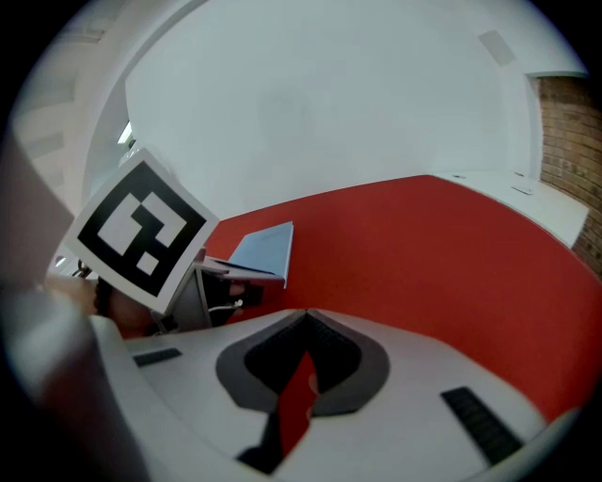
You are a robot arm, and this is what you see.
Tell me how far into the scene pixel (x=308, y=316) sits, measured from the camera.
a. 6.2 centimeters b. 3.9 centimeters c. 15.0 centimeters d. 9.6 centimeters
d.
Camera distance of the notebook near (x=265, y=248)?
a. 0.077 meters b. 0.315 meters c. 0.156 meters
b.
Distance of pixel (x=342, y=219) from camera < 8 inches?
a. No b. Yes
a.
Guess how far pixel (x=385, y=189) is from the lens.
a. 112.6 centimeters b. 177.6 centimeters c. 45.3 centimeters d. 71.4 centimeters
c.
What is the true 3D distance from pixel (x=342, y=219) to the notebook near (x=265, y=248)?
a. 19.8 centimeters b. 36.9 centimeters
a.
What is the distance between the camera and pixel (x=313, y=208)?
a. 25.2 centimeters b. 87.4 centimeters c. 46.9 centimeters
c.
